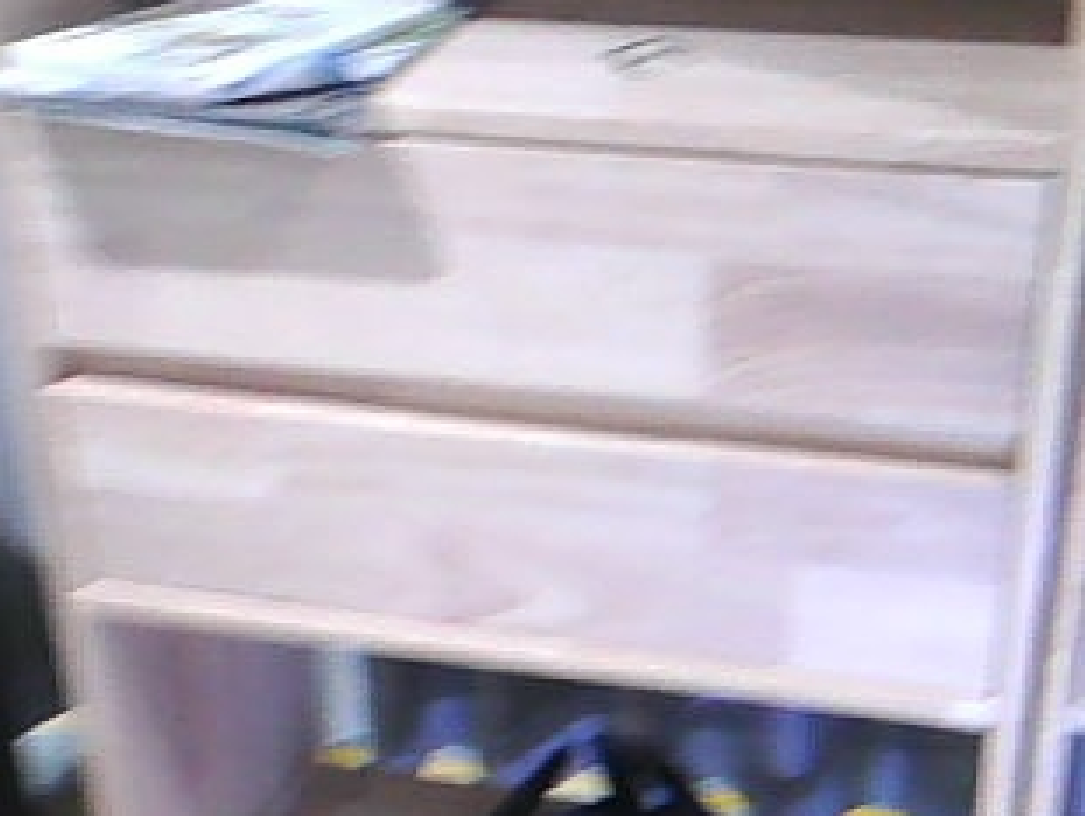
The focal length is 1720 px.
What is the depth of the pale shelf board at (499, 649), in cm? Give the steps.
True size ≈ 56.0 cm
Edge pixels: (71, 595), (995, 713)
Apparent size = sqrt((995 - 71)^2 + (713 - 595)^2) = 932 px
Distance from the camera = focal length * true size / apparent size = 1720 * 56.0 / 932 = 103.3 cm
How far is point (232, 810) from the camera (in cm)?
132.4
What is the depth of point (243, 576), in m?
1.033
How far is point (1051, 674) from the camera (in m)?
0.929
